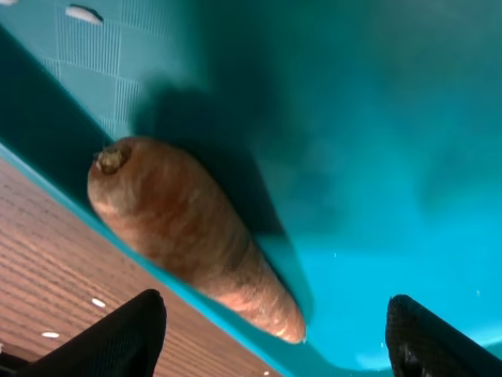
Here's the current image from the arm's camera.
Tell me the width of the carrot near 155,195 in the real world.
Approximately 2.3 centimeters.
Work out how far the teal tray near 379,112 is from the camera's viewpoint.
Depth: 9.3 centimeters.
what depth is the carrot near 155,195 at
It's about 7.6 centimeters away.
